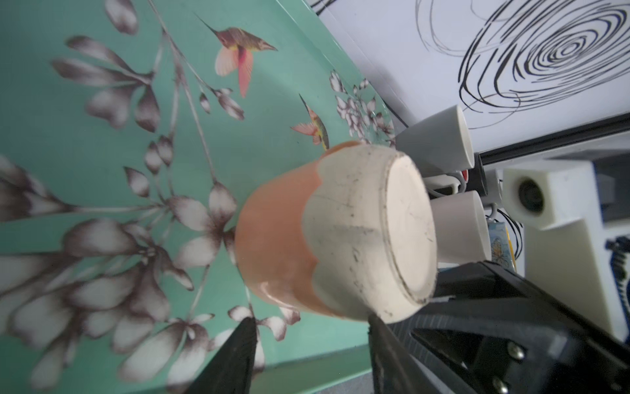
From the tips of the fingers, how far forward along the approach axis is the mug at (335, 252)? Answer in centimeters. Answer: 1
How far is the mug at (335, 252) displaced sideways from the gripper fingers? Answer in centimeters. Use signs: + is right. Answer: 1
